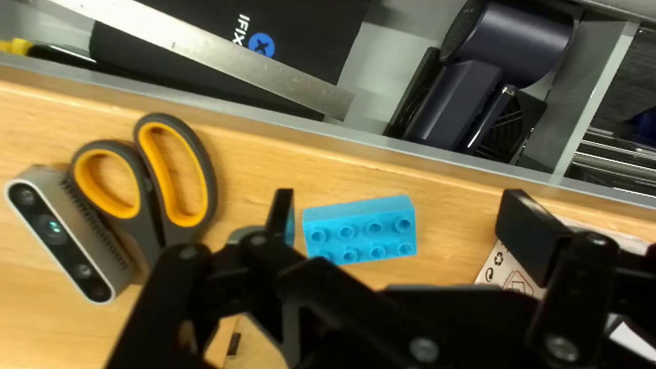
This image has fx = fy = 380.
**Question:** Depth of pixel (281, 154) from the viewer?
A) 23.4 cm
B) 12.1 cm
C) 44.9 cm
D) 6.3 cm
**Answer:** A

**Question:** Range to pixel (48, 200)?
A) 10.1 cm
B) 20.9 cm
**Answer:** B

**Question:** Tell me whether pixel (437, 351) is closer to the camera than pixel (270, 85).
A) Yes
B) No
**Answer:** A

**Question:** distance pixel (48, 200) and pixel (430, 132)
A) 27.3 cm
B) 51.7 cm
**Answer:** A

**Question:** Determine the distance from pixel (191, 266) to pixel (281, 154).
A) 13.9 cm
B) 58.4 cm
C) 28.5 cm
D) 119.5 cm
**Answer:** A

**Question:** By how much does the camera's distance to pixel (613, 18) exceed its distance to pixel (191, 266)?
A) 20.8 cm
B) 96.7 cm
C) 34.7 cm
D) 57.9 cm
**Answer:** A

